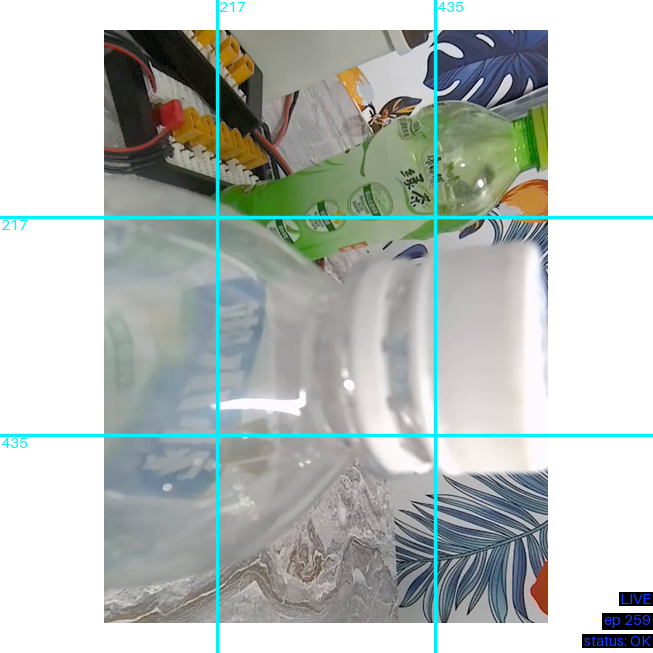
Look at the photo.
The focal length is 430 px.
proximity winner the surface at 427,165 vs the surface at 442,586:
the surface at 427,165
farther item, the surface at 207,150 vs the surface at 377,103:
the surface at 377,103
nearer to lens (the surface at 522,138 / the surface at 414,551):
the surface at 522,138
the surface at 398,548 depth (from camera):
55.3 cm
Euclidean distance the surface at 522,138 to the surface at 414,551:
50.1 cm
